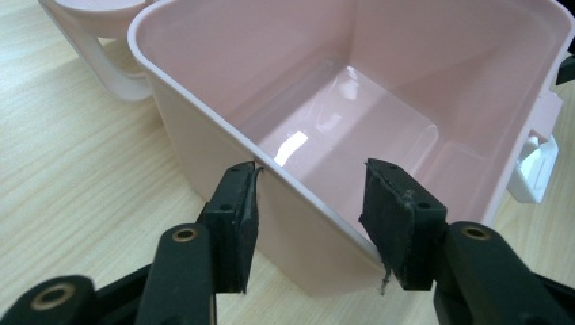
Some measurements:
(1) Find the difference in distance from the camera, the spot at <106, 121> versus the spot at <426, 213>.
A. 0.17 m
B. 0.11 m
C. 0.43 m
D. 0.27 m
Solution: A.
(2) Checking: how far is the spot at <514, 184> from my camera right now?
A. 0.14 m
B. 0.23 m
Solution: A.
(3) i need the depth for the spot at <385, 306>
A. 0.20 m
B. 0.29 m
C. 0.14 m
Solution: A.
(4) Camera-to-spot at <227, 230> range?
A. 0.04 m
B. 0.07 m
Solution: B.
(5) What's the distance from my viewpoint to the spot at <40, 84>?
A. 0.25 m
B. 0.40 m
Solution: A.
(6) Work out how far the spot at <273, 220> is from the camera's viewpoint.
A. 0.29 m
B. 0.13 m
Solution: B.
(7) Q: distance between the spot at <106, 121> and the spot at <426, 213>?
A. 0.54 m
B. 0.25 m
C. 1.16 m
Solution: B.
